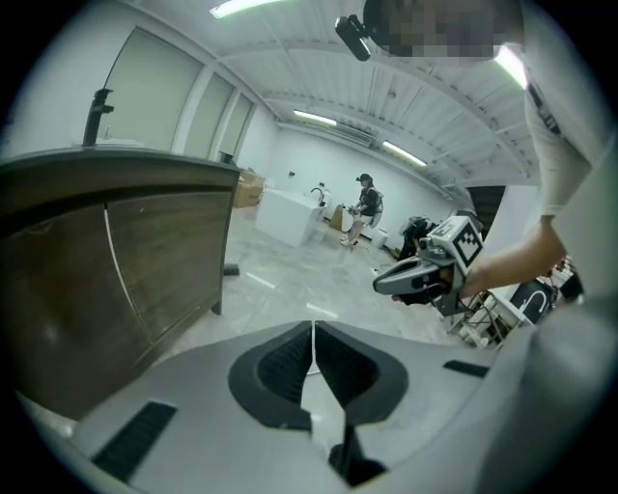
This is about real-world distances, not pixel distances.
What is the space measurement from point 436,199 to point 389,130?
2.982 meters

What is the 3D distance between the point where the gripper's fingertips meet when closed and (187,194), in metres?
0.415

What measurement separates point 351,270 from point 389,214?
11.239 ft

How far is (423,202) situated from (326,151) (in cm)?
359.2

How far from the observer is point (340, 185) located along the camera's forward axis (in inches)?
177.90

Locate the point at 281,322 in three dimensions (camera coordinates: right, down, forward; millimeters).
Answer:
(-193, 471, 845)

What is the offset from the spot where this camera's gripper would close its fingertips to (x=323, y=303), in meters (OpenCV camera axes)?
(0.089, 0.412, 1.059)

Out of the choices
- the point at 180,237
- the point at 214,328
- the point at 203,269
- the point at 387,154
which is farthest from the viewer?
the point at 387,154

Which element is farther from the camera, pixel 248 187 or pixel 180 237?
pixel 248 187

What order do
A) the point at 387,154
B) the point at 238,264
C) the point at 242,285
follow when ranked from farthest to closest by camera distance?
1. the point at 387,154
2. the point at 238,264
3. the point at 242,285

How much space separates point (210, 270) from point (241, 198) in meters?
2.438

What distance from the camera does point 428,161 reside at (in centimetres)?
288.0

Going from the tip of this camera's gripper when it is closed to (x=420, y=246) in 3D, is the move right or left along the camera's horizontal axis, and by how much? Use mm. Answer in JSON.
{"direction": "right", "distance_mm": 196}

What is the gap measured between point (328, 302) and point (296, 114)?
515.5 centimetres

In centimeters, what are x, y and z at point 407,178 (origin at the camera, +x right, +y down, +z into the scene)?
(304.0, -222.0, 395.8)

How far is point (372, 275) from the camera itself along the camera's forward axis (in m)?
2.124

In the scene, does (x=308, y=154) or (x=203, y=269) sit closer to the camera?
(x=203, y=269)

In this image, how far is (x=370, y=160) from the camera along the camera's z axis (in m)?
4.067

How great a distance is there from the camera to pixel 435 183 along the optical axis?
11.450 ft

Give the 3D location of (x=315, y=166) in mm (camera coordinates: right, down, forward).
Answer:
(97, -2724, 4496)

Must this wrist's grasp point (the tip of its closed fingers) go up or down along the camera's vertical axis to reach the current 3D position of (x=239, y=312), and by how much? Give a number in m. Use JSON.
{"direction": "down", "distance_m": 0.335}

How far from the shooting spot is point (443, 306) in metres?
0.188

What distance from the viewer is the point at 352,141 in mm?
3694

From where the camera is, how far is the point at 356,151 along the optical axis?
13.369 ft

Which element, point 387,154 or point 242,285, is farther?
point 387,154

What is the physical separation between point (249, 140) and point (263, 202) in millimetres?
3138

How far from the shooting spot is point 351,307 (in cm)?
125.2
